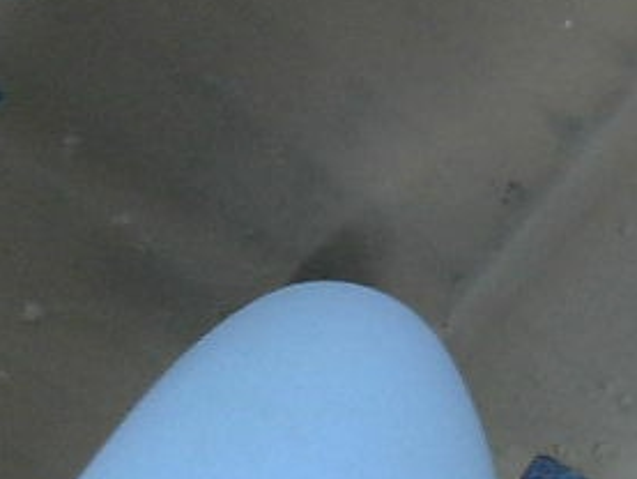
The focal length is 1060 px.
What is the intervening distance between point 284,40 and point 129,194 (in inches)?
1.88

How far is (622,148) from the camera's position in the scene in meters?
0.231

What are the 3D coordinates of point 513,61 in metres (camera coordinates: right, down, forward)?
(0.042, -0.038, 0.226)

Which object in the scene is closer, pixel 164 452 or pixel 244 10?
pixel 164 452

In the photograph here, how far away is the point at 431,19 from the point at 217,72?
0.046 m

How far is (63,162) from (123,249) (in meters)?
0.022

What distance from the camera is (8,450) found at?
26.0cm

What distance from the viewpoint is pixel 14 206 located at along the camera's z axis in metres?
0.241

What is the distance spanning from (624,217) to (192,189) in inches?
3.80

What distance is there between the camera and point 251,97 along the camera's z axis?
0.231m

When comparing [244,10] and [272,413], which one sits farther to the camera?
[244,10]

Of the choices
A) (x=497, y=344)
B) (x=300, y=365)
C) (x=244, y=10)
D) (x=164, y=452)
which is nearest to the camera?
(x=164, y=452)

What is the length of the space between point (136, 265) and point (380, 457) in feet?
0.357

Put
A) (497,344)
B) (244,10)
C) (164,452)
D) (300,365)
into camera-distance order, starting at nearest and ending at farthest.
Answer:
(164,452) < (300,365) < (244,10) < (497,344)

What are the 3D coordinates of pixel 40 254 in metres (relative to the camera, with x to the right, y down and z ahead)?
(-0.061, 0.004, 0.244)

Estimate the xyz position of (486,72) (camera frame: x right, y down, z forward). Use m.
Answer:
(0.036, -0.036, 0.227)

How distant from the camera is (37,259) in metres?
0.244

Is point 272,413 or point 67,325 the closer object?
point 272,413

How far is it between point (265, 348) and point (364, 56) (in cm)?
7.7

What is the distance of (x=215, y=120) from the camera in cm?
23.3

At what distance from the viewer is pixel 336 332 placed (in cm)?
18.6

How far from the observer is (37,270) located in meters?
0.245

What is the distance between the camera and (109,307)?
24.8cm
